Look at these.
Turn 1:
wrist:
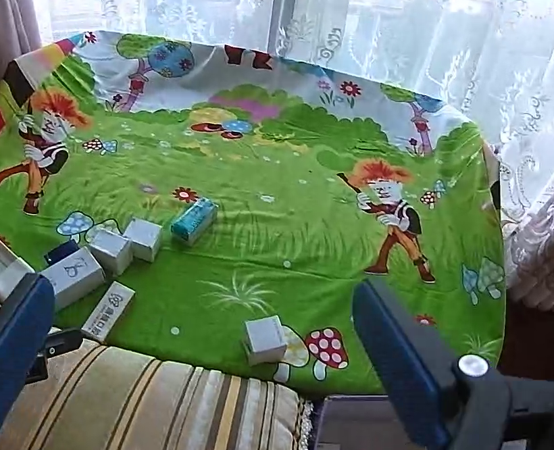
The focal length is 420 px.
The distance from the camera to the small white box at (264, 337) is 45.5 cm.
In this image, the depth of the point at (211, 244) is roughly 57.2 cm.
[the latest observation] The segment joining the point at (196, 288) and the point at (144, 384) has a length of 17.1 cm.
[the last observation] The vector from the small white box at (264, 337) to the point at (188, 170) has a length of 32.1 cm.
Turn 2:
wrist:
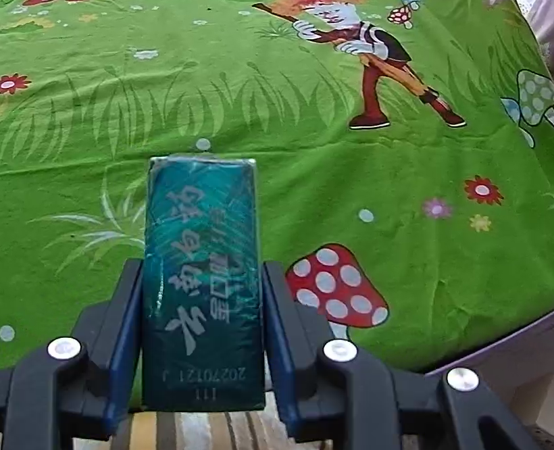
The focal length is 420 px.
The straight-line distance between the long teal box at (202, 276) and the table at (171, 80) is 25.7 cm.
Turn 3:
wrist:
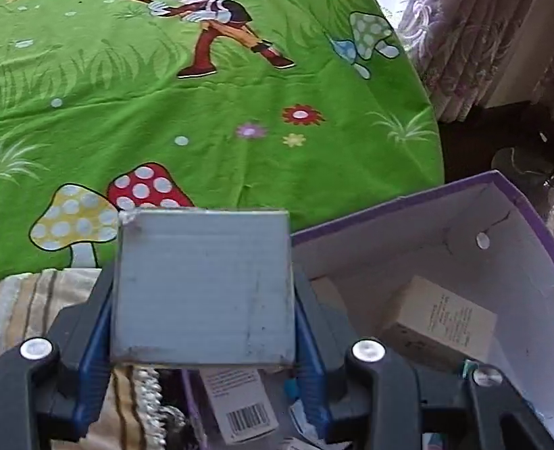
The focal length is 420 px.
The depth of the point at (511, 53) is 108.1 cm.
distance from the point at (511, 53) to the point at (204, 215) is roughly 134.5 cm
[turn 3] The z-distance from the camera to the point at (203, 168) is 30.0 cm.
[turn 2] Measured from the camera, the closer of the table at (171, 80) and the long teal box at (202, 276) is the long teal box.
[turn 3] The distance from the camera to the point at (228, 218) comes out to 10.4 cm.
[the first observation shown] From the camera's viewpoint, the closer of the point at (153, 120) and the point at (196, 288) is the point at (196, 288).
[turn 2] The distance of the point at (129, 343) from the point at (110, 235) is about 16.2 cm.
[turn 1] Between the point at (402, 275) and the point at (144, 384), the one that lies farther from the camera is the point at (402, 275).
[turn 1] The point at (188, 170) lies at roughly 65.6 cm from the camera.
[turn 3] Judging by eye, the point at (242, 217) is 10.5 cm from the camera.
